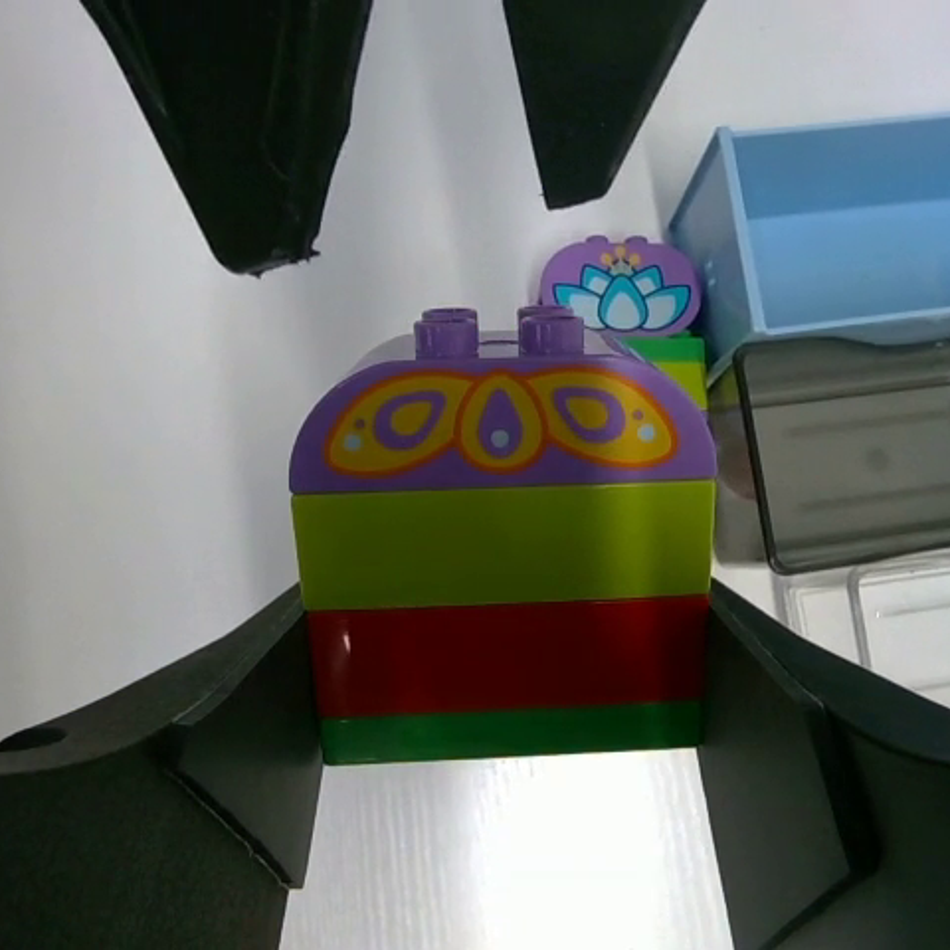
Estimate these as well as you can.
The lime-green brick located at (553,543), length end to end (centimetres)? About 6.2 centimeters, I think.
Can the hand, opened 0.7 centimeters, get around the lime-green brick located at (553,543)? No
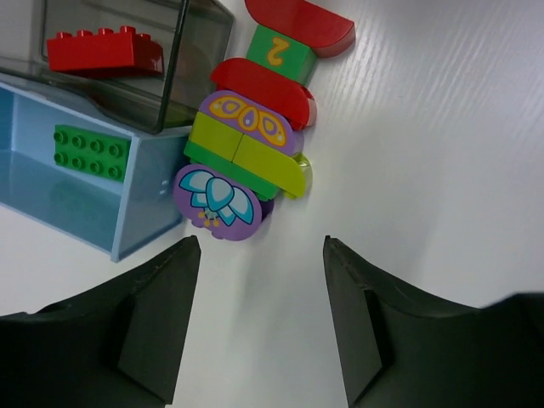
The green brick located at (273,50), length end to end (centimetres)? About 3.8 centimeters, I think.
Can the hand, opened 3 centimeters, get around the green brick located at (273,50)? Yes
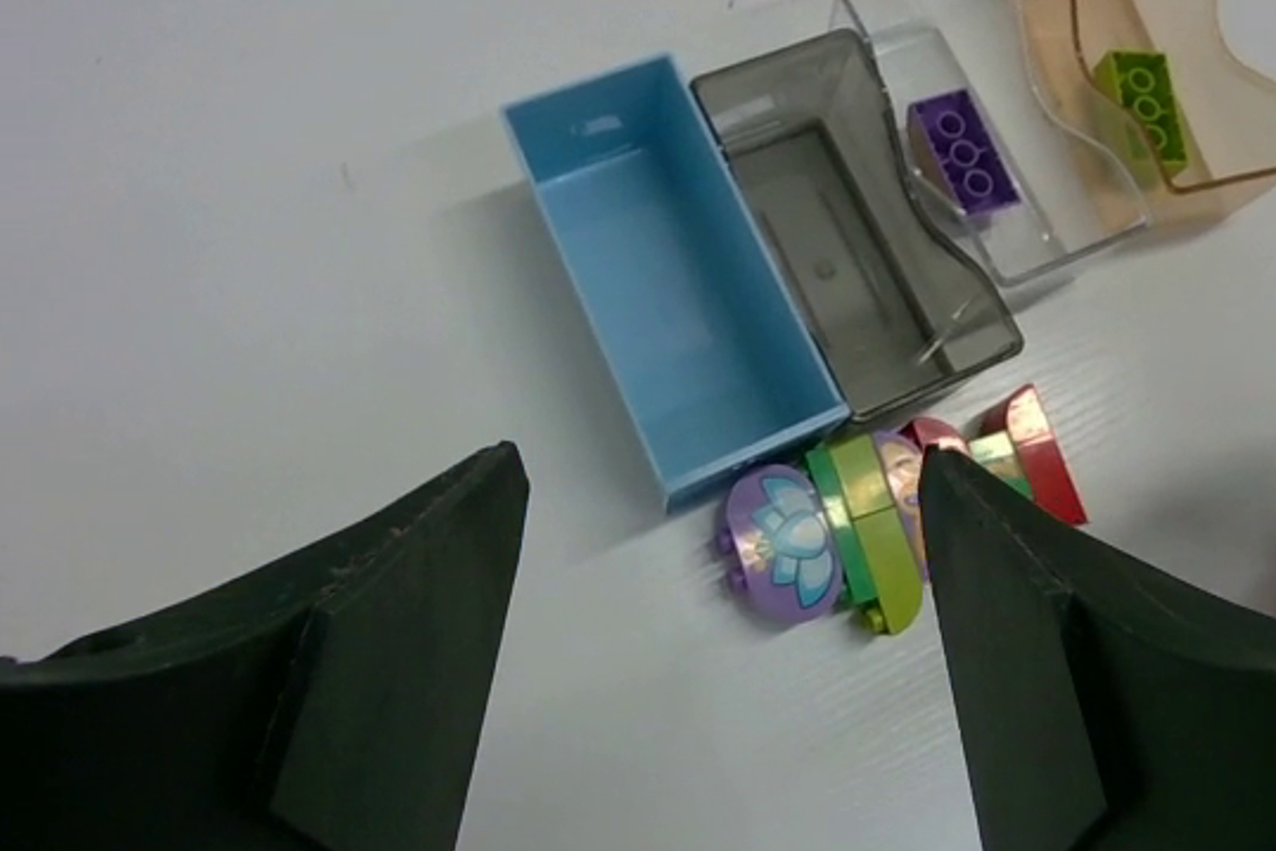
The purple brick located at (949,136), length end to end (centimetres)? About 6.1 centimeters, I think.
